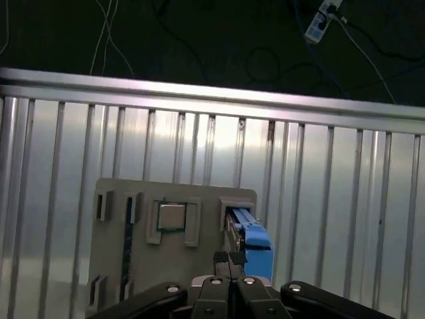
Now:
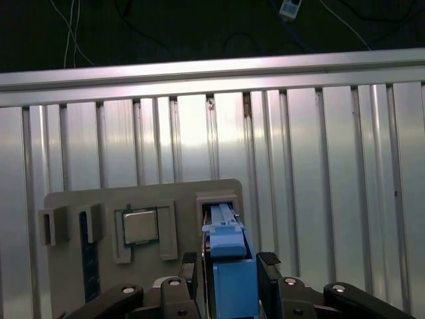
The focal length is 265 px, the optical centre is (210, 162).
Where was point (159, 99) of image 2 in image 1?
[200, 115]
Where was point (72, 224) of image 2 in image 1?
[116, 206]
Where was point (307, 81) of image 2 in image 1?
[323, 119]
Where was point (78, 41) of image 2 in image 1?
[112, 32]
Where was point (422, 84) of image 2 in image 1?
[416, 136]
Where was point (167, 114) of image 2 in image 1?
[205, 128]
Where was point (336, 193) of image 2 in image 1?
[331, 214]
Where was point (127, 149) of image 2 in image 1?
[169, 151]
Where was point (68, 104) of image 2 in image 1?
[127, 108]
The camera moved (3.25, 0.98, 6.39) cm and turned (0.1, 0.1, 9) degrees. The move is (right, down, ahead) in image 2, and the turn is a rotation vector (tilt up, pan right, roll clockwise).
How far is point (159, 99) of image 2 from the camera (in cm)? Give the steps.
Same point in image 1: (200, 115)
Lens distortion: small
Without the rotation = (200, 115) rotated by (-0.1, -0.1, -9) degrees = (192, 118)
Shift in x = 192 - 159 = 33 px
Pixels from centre = 192 - 210 = -18 px
Depth = (focal length · move right - pixels from centre · move ahead) / shift = (265 · 3.25 - (-18) · 6.39) / 33 = (861.25 - (-115.02)) / 33 = 976.27 / 33 = 29.6 cm
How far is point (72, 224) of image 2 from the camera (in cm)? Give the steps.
Same point in image 1: (116, 206)
Lens distortion: small
Without the rotation = (116, 206) rotated by (-0.1, -0.1, -9) degrees = (124, 221)
Shift in x = 124 - 72 = 52 px
Pixels from centre = 124 - 210 = -86 px
Depth = (focal length · move right - pixels from centre · move ahead) / shift = (265 · 3.25 - (-86) · 6.39) / 52 = (861.25 - (-549.54)) / 52 = 1410.79 / 52 = 27.1 cm
